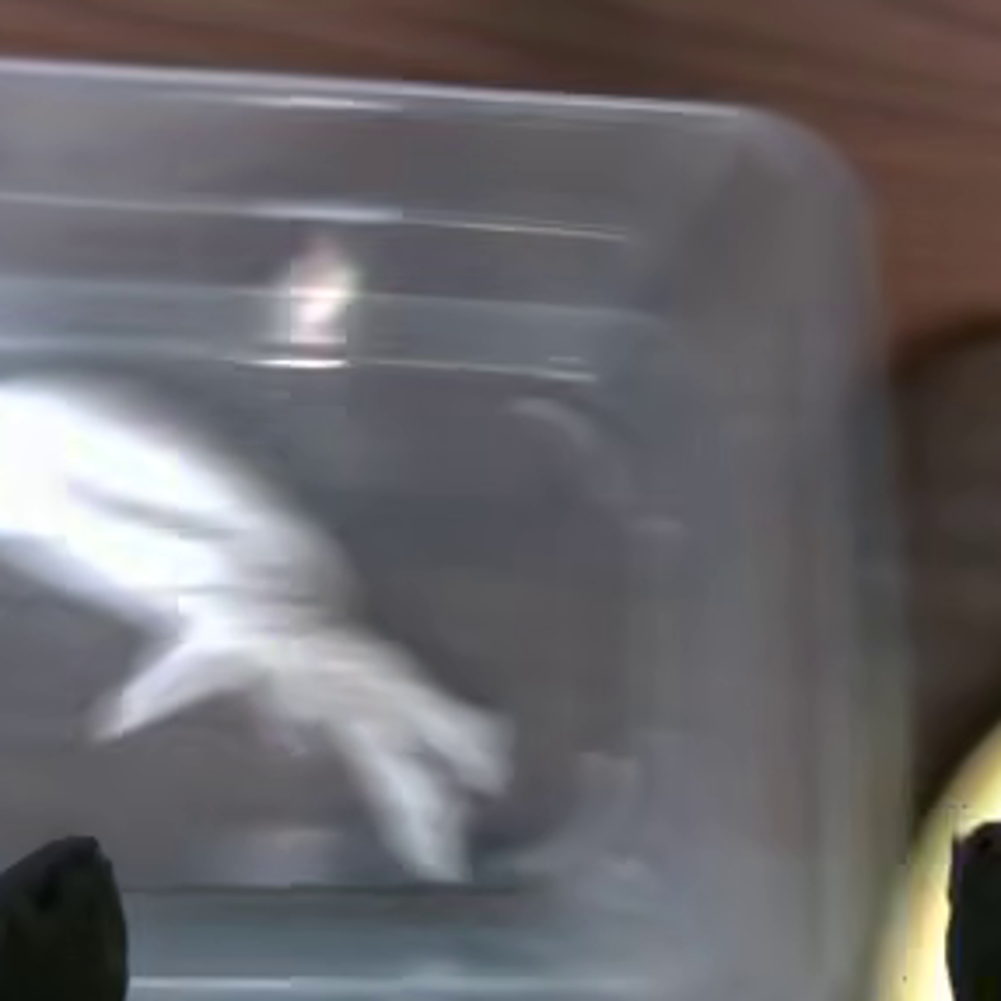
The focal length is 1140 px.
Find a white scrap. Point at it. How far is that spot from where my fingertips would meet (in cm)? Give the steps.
Where the fingertips would meet: at (512, 890), depth ≈ 9.5 cm
White scrap: at (218, 614), depth ≈ 22.1 cm
Forward = object depth - fingertip depth = 22.1 - 9.5 = 12.6 cm
Right of the fingertips ≈ -5.8 cm
Down from the fingertips ≈ -0.9 cm
Total distance = √(forward² + right² + down²) = √(12.6² + (-5.8)² + (-0.9)²) = 13.9 cm
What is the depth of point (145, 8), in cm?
27.2
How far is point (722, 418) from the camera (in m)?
0.26
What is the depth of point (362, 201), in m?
0.18
